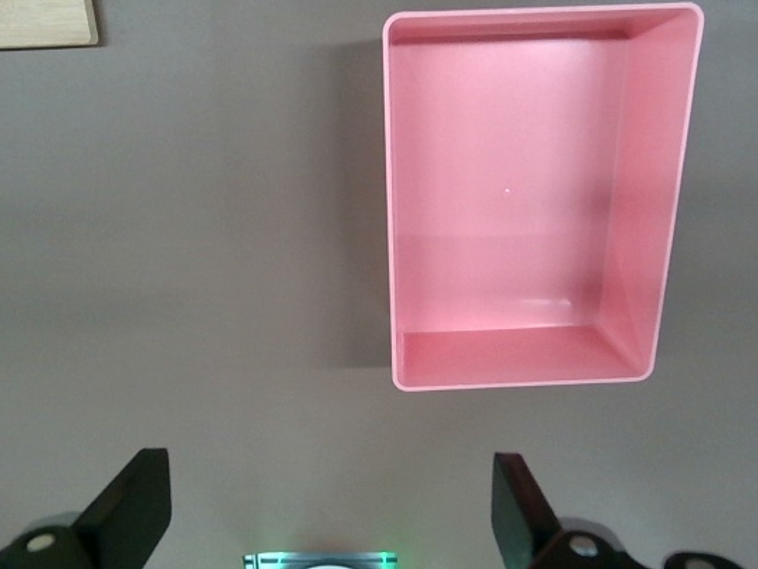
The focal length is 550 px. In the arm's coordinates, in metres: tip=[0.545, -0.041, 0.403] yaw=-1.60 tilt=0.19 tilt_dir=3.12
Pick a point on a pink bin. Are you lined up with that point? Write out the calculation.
Pink bin: pixel (537, 119)
Where the gripper would land: (356, 202)
Offset right in the picture ≈ 0.175 m
Offset up in the picture ≈ 0.079 m
Picture right, in the arm's axes = (cos(yaw), sin(yaw)) = (cos(-1.60), sin(-1.60)) = (-0.029, -1.000)
Picture up, in the arm's axes = (-sin(yaw), cos(yaw)) = (1.000, -0.029)
Move = offset right × picture right + offset up × picture up = 0.175 × (-0.029, -1.000) + 0.079 × (1.000, -0.029) = (0.074, -0.177) m
New position = tip + move = (0.545, -0.041) + (0.074, -0.177) = (0.619, -0.218) m
Distance to move = √(0.074² + (-0.177)²) = 0.192 m
Lined up (within 0.02 m)? 0.192 ≥ 0.02, so no
